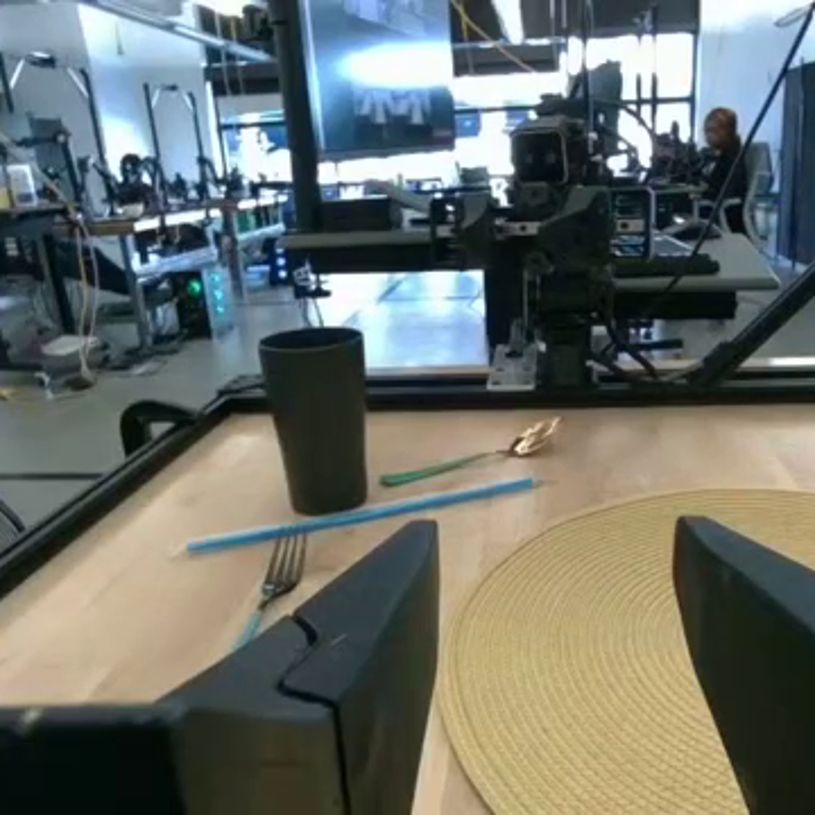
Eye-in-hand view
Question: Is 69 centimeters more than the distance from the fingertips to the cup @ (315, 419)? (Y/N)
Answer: Y

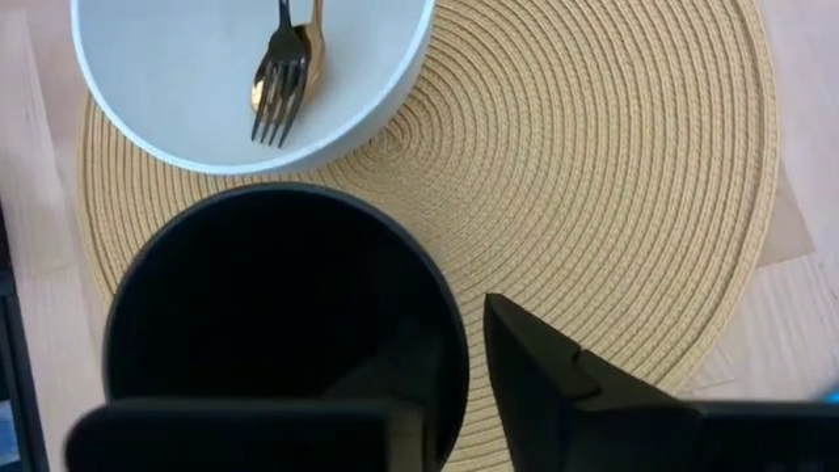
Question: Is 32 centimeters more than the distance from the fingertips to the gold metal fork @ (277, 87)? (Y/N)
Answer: Y

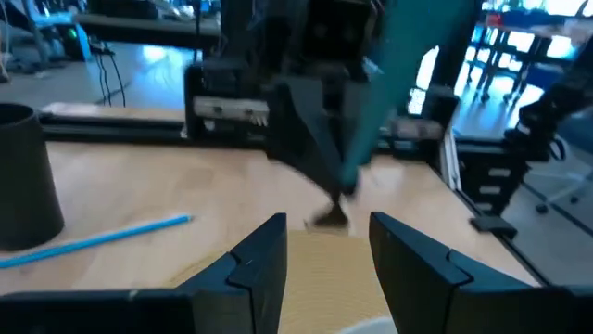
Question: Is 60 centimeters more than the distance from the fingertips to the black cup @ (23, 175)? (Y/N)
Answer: Y

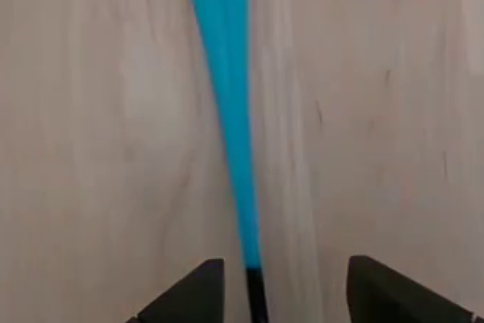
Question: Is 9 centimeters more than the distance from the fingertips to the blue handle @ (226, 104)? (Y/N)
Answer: Y

